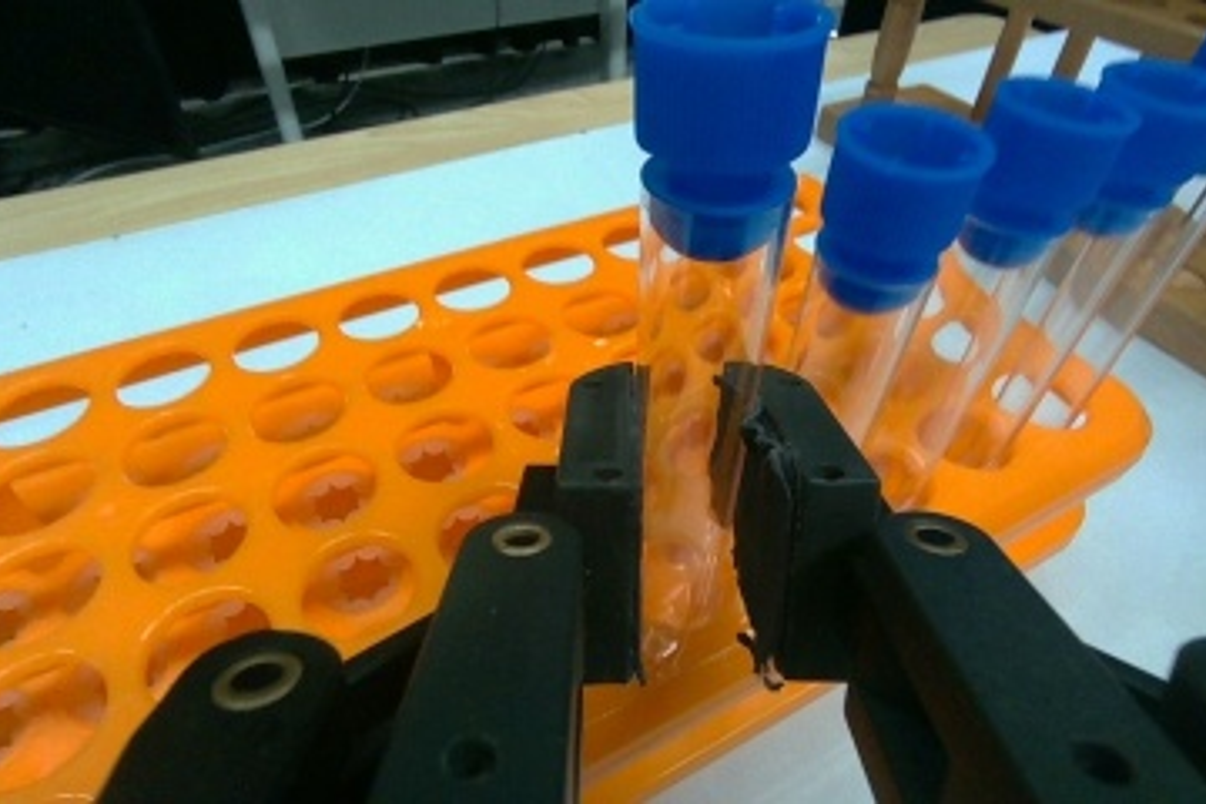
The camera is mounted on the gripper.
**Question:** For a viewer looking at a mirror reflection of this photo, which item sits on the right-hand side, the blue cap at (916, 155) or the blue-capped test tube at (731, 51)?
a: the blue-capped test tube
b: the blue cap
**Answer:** a

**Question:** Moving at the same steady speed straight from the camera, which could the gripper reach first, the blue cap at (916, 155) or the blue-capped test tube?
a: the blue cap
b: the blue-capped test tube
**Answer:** b

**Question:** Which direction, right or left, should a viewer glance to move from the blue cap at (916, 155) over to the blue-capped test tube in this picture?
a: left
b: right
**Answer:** a

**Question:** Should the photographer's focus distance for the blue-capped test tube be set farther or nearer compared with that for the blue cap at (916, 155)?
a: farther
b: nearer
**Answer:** b

